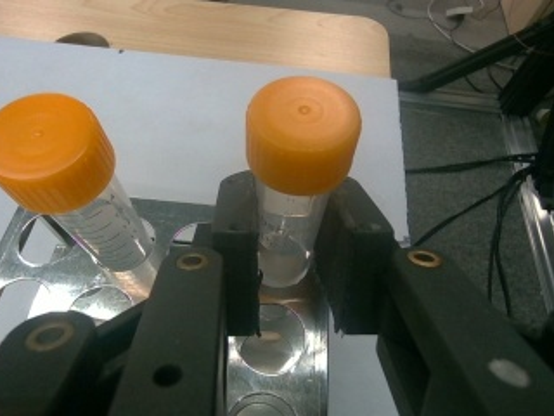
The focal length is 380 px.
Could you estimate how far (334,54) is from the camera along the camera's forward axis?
0.308 metres

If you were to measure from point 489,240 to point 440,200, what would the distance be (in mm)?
158

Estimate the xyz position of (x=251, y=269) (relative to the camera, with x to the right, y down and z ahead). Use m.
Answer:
(-0.005, 0.013, 0.078)

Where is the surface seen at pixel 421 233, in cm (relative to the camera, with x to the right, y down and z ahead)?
(38.1, 6.6, 101.4)

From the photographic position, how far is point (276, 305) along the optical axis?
95mm

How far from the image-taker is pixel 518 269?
97.8cm

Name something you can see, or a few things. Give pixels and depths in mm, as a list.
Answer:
- metal rack (68, 286): 108 mm

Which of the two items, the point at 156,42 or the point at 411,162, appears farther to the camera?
the point at 411,162

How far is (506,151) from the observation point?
1.182m

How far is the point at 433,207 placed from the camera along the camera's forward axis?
1.060 m

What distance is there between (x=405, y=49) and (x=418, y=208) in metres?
0.694

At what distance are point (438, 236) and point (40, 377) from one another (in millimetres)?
1071

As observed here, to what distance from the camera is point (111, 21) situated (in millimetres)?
318

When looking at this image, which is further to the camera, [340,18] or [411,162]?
[411,162]

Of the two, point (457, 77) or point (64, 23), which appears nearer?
point (64, 23)

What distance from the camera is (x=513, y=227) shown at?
104.2 cm

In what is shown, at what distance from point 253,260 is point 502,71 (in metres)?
1.583

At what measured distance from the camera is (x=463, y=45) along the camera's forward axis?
1.441m
